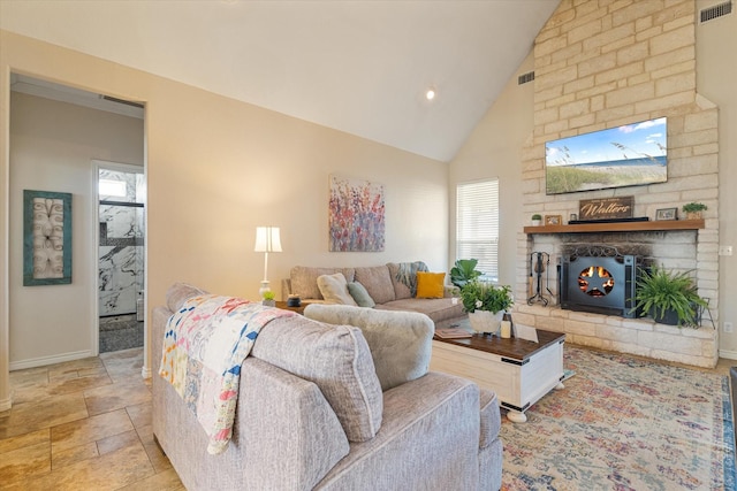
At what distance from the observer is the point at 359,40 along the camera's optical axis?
3795 mm

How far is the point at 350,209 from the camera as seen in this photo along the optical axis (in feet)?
15.9

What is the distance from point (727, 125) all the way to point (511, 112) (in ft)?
8.26

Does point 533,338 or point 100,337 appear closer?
point 533,338

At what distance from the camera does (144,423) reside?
2373mm

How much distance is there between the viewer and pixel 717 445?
2.07 metres

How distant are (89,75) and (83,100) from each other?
1123 millimetres

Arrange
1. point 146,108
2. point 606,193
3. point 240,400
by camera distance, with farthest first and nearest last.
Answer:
point 606,193 > point 146,108 > point 240,400

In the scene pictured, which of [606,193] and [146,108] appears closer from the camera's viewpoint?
[146,108]

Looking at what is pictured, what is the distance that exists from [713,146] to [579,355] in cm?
264

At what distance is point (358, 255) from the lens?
500cm

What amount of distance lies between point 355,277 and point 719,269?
4013 mm

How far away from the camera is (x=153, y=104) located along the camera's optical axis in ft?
10.4

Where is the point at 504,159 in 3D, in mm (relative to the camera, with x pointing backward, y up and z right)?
(-5617, 1388, 2193)

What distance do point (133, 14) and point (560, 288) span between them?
543cm

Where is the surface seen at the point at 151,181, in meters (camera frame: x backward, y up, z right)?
(-3.16, 0.58, -1.96)

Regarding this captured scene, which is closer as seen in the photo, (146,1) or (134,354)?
(146,1)

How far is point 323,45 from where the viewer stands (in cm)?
364

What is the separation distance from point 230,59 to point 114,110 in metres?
1.67

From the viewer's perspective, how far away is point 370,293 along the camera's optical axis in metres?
4.53

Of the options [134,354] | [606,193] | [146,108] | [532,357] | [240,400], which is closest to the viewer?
[240,400]

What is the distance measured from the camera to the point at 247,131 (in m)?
3.82

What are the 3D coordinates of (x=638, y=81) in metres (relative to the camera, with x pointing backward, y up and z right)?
(-4.23, 1.99, 3.27)
